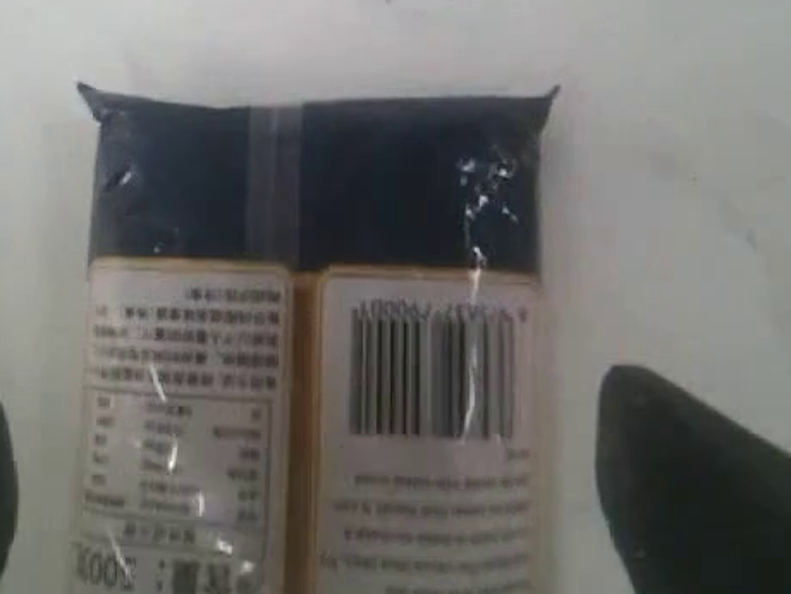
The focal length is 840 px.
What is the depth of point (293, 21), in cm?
18.2
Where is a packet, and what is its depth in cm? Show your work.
Location: (310, 482)
Edges: (86, 373), (536, 385)
Apparent size = √((536 - 86)² + (385 - 373)²) = 450 px
Physical size ≈ 8.1 cm
Depth = focal length · physical size / apparent size = 840 · 8.1 / 450 = 15.1 cm
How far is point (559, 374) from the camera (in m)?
0.170
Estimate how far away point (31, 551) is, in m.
0.172
